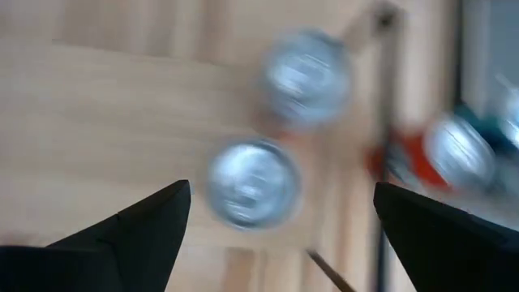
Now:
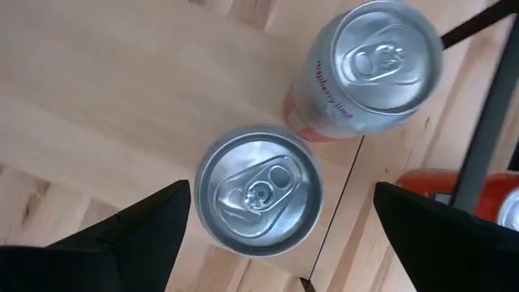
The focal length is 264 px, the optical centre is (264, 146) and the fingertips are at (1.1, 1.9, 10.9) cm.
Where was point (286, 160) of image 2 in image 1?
[268, 160]
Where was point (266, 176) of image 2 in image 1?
[257, 175]
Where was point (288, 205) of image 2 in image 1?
[278, 191]
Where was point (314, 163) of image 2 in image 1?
[289, 156]
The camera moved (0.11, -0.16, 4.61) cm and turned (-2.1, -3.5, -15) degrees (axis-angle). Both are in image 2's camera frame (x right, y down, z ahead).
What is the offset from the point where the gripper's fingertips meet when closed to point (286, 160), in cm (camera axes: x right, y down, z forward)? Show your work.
In image 1: (268, 160)
Lens distortion: small
Without the rotation = (268, 160) rotated by (2.1, 3.5, 15) degrees = (281, 153)
Shift in y = 153 - 160 = -7 px, too small to triangulate
Depth ≈ 12.0 cm
Right of the camera = (x - centre x) × depth / focal length = (286 - 264) × 12.0 / 264 = 1.0 cm
Down from the camera = (y - centre y) × depth / focal length = (160 - 146) × 12.0 / 264 = 0.6 cm
Offset = (right, down, depth) - fingertips = (1.0, 0.6, 12.0) - (1.1, 1.9, 10.9) = (-0.1, -1.3, 1.1) cm
Would the fingertips close on that exact spot? maybe
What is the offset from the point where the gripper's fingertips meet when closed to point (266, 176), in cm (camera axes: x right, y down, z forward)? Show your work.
In image 1: (257, 175)
Lens distortion: small
Without the rotation = (257, 175) rotated by (2.1, 3.5, 15) degrees = (267, 165)
Shift in y = 165 - 176 = -11 px
Pixels from centre = 165 - 146 = 19 px
Depth = (focal length × move down - pixels from centre × move ahead) / shift = (264 × (-0.16) - 19 × 4.61) / (-11) = (-42.24 - 87.59) / (-11) = -129.83 / (-11) = 11.8 cm
Right of the camera = (x - centre x) × depth / focal length = (266 - 264) × 11.8 / 264 = 0.1 cm
Down from the camera = (y - centre y) × depth / focal length = (176 - 146) × 11.8 / 264 = 1.3 cm
Offset = (right, down, depth) - fingertips = (0.1, 1.3, 11.8) - (1.1, 1.9, 10.9) = (-1.0, -0.6, 0.9) cm
Would the fingertips close on that exact spot? maybe
